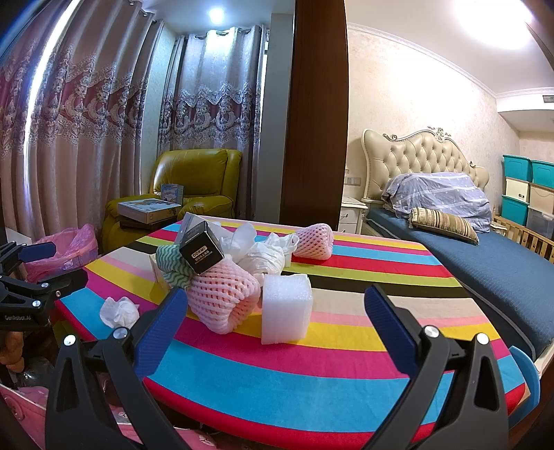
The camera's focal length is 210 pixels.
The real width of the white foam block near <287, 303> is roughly 0.05 metres.
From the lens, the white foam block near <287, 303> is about 0.20 metres away.
